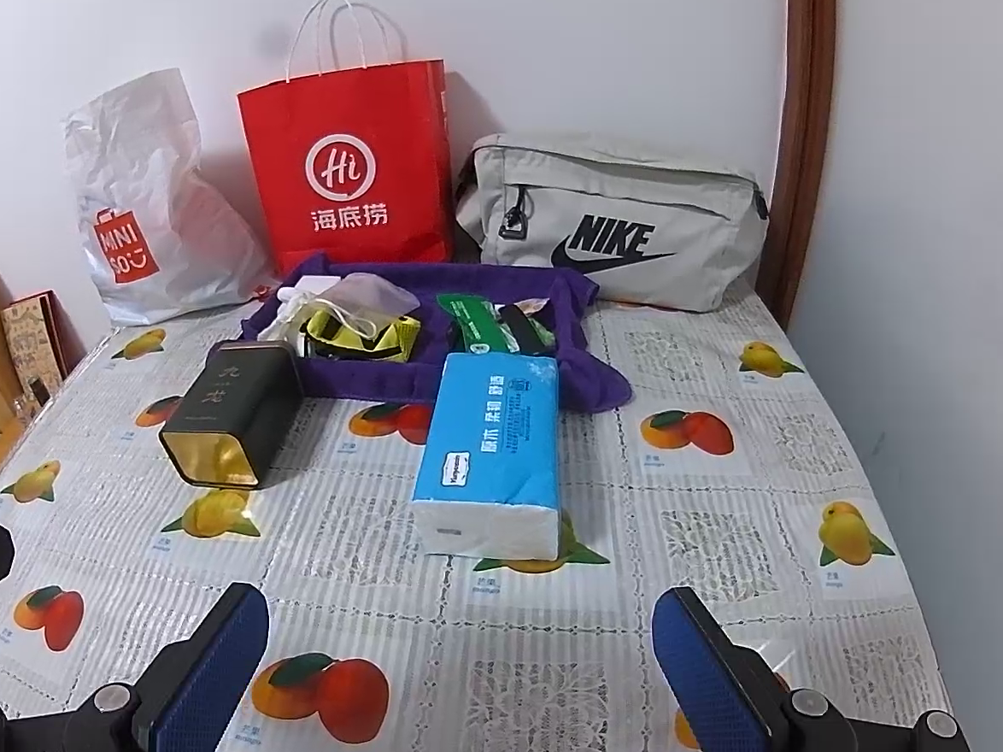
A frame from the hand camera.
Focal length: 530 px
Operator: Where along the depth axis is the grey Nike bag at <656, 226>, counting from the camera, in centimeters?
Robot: 51.9 cm
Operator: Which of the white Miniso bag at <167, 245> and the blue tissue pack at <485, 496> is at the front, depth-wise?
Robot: the blue tissue pack
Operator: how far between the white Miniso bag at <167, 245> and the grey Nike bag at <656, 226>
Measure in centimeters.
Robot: 56.4 cm
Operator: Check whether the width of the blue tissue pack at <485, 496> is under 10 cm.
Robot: yes
